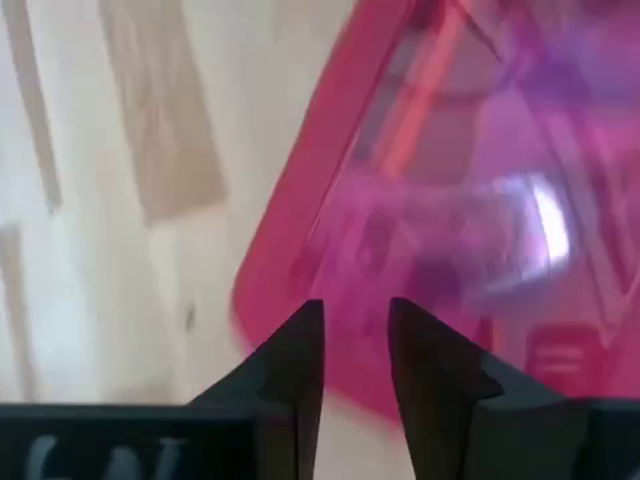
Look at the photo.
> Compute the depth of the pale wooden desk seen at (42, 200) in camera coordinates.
approx. 9.7 inches
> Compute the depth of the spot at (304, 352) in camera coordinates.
approx. 2.9 inches
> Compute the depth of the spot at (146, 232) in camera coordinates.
approx. 9.1 inches
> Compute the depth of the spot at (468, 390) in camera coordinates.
approx. 2.5 inches
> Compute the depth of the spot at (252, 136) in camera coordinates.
approx. 9.1 inches
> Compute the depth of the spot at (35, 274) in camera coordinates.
approx. 9.4 inches
